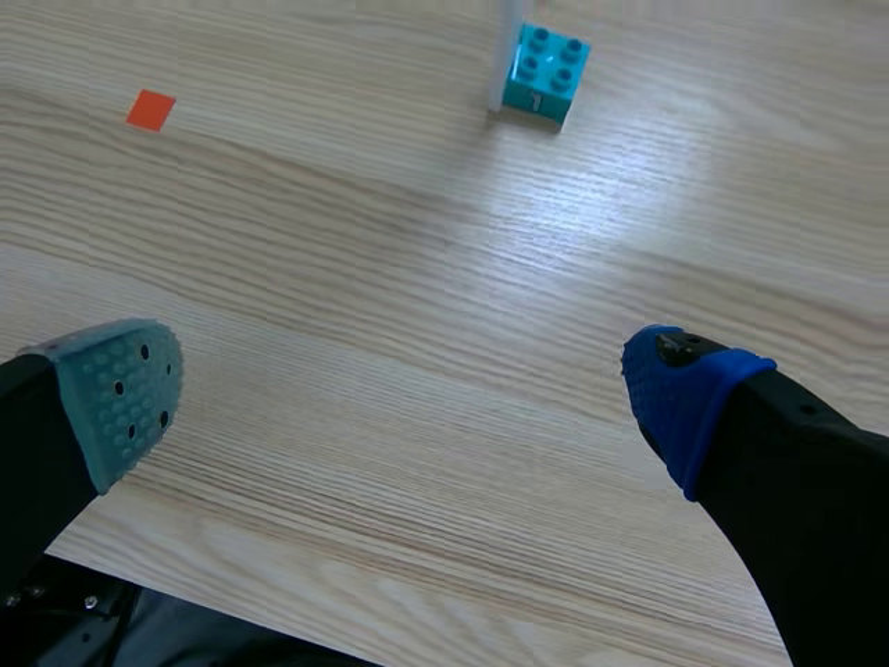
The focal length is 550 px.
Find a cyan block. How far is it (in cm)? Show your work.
Pixel: (545, 75)
Edges: (513, 62), (578, 83)
Size in pixels = sqrt((578 - 513)^2 + (83 - 62)^2) = 68 px
Physical size ≈ 3.2 cm
Depth = focal length * physical size / size in pixels = 550 * 3.2 / 68 = 25.9 cm
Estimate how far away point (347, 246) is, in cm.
26.0
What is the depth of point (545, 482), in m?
0.235
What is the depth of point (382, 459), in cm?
23.7
